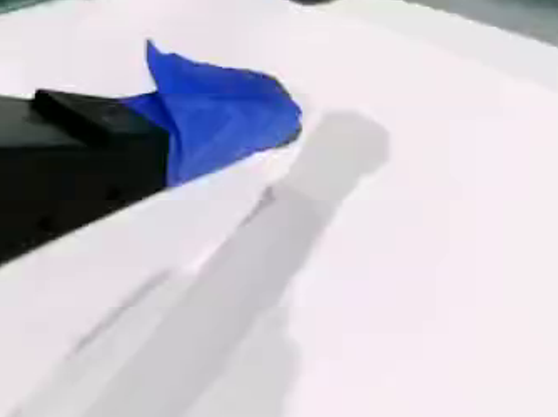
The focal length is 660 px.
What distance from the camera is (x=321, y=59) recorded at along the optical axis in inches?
6.35

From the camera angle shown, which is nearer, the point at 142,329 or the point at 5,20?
the point at 142,329

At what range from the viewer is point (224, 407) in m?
0.138

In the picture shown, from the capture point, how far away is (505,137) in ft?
0.446

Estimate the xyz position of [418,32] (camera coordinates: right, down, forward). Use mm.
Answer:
(33, -42, 152)

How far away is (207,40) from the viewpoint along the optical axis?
178 mm

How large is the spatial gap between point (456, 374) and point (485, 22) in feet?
0.260

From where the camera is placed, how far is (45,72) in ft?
0.639

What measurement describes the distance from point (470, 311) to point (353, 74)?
62 mm

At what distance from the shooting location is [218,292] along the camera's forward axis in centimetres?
14.9

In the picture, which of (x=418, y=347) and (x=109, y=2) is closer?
(x=418, y=347)

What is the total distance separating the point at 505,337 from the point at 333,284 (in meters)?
0.036

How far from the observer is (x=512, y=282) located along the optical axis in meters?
0.125

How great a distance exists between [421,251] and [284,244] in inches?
1.21

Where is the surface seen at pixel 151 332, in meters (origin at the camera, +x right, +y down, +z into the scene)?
(-0.028, 0.027, 0.151)

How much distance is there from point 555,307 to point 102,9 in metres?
0.152

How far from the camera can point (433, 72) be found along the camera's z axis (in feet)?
0.484

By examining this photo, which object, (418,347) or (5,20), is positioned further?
(5,20)

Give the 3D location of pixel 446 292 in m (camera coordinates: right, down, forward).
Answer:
(0.033, 0.016, 0.129)

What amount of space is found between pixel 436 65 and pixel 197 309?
0.077m

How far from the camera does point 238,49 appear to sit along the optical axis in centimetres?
17.3
